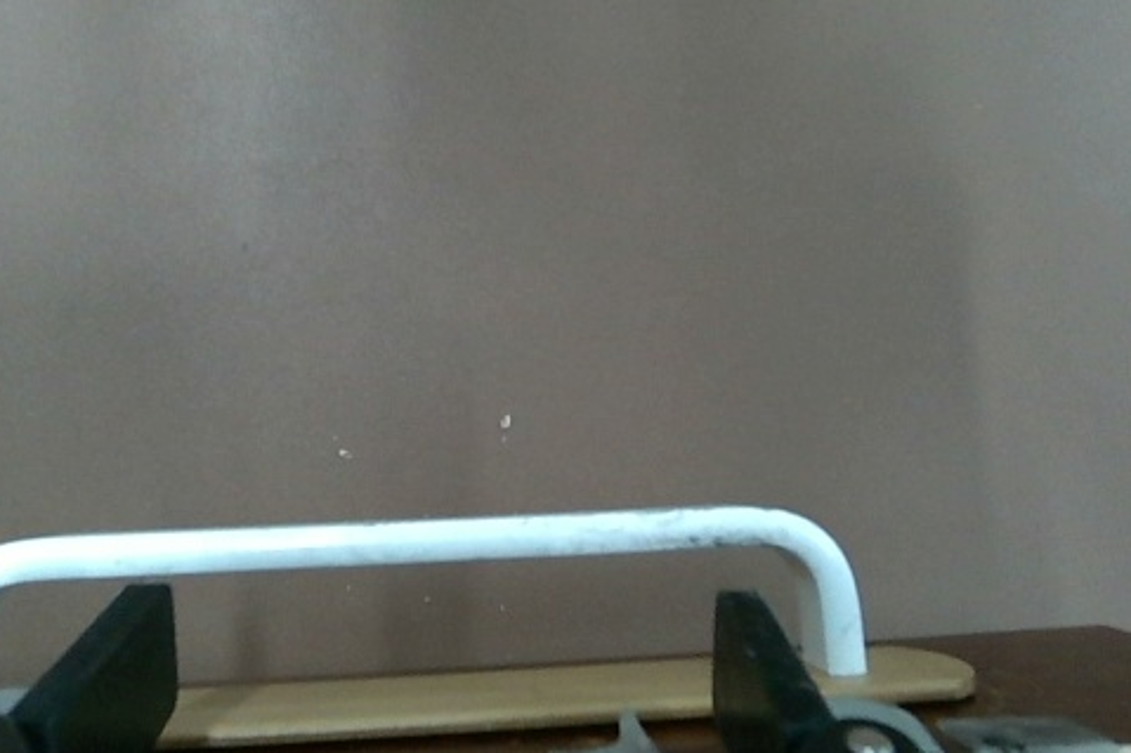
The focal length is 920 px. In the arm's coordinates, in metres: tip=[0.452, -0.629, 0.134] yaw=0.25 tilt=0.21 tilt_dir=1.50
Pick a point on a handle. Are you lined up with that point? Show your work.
Handle: pixel (381, 544)
Where the gripper would land: (445, 528)
Offset right in the picture ≈ -0.012 m
Offset up in the picture ≈ 0.015 m
Picture right, in the arm's axes = (cos(yaw), sin(yaw)) = (cos(0.25), sin(0.25)) = (0.969, 0.247)
Picture up, in the arm's axes = (-sin(yaw), cos(yaw)) = (-0.247, 0.969)
Move = offset right × picture right + offset up × picture up = -0.012 × (0.969, 0.247) + 0.015 × (-0.247, 0.969) = (-0.015, 0.012) m
New position = tip + move = (0.452, -0.629) + (-0.015, 0.012) = (0.437, -0.617) m
Length of the move = √((-0.015)² + 0.012²) = 0.019 m
Lined up (within 0.02 m)? 0.019 < 0.02, so yes
